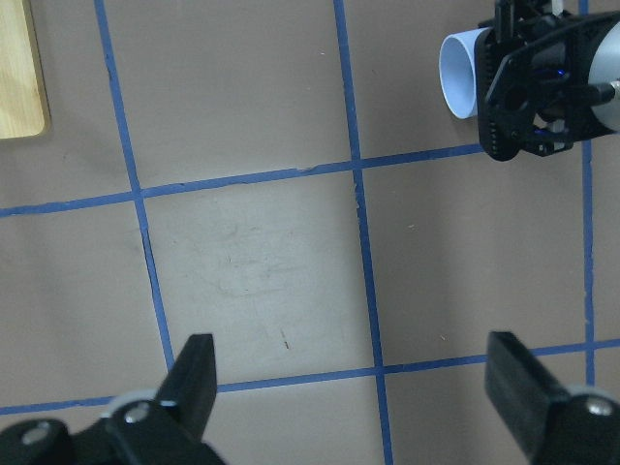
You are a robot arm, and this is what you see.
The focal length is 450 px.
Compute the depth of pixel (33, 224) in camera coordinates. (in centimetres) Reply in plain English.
The distance from the camera to pixel (33, 224) is 49.9 cm.

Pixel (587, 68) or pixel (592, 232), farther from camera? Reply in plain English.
Out of pixel (587, 68) and pixel (592, 232), the one further from the camera is pixel (592, 232).

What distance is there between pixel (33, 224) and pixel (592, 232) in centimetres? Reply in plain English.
Pixel (592, 232) lies at a distance from pixel (33, 224) of about 61.1 cm.

